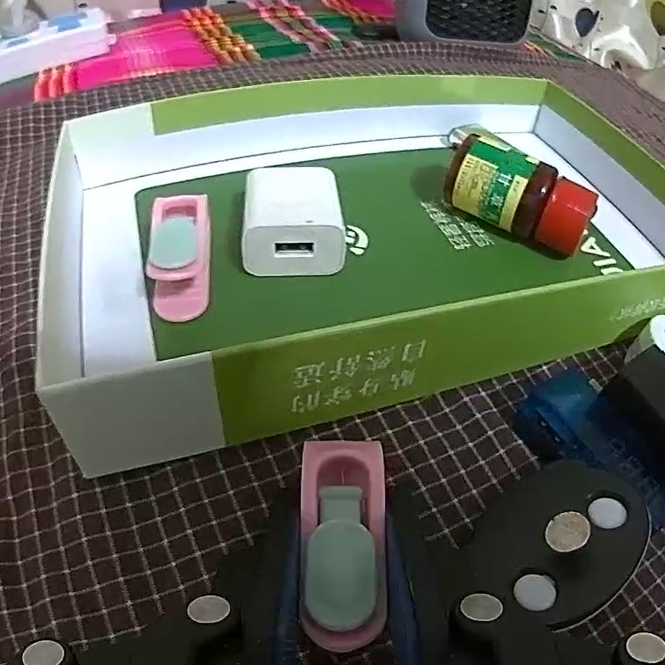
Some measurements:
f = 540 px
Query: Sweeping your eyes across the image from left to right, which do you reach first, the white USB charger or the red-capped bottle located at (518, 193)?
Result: The white USB charger
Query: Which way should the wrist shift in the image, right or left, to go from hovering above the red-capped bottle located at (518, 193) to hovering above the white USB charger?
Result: Left
